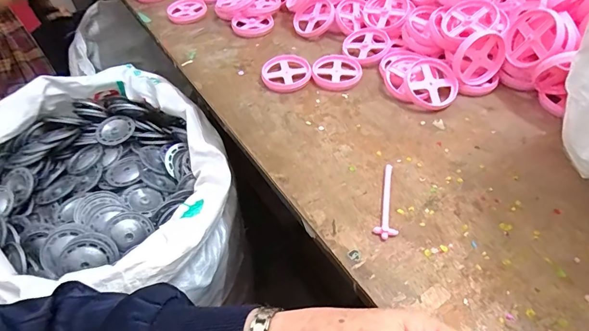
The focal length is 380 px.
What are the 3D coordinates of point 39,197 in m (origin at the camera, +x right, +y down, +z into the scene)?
(-0.352, 0.044, 0.524)

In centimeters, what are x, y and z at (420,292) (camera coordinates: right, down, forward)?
(10.2, 10.4, 30.8)

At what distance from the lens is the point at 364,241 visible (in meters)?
0.341

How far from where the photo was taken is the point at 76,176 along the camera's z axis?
0.549 m

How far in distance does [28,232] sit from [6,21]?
44.0 cm

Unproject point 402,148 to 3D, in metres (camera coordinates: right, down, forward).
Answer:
(0.118, -0.019, 0.415)

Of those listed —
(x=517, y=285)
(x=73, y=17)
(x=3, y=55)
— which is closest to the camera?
(x=517, y=285)

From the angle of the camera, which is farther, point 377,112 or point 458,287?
point 377,112

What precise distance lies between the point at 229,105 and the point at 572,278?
0.394 m

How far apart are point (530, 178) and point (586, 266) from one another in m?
0.096

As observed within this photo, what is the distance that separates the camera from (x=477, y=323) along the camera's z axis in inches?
11.45

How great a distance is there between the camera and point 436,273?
1.046 feet

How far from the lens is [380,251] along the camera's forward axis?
1.094ft

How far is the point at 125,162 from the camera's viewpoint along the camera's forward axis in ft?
1.814

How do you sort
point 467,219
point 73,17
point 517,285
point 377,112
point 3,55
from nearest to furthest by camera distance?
point 517,285 < point 467,219 < point 377,112 < point 3,55 < point 73,17

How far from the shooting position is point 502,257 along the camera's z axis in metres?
0.324

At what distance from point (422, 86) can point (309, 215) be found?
22.0 centimetres

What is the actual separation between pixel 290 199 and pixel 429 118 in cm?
19.9

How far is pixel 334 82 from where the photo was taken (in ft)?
1.613

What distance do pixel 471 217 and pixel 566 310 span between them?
99 millimetres

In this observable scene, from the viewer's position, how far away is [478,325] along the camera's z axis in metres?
0.290

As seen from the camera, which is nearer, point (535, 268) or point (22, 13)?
point (535, 268)

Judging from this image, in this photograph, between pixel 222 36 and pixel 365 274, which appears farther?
pixel 222 36
